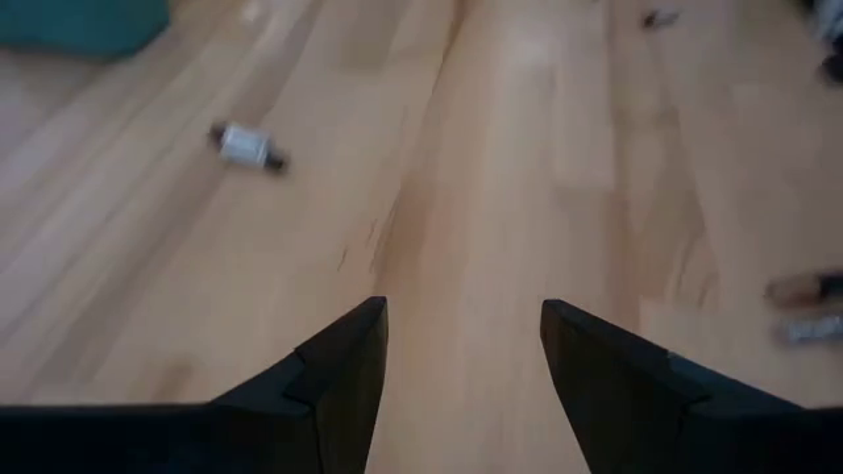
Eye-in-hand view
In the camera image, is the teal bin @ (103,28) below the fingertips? no
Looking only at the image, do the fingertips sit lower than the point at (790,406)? no
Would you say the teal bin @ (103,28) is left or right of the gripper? left
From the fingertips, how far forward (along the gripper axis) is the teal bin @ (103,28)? approx. 25 centimetres
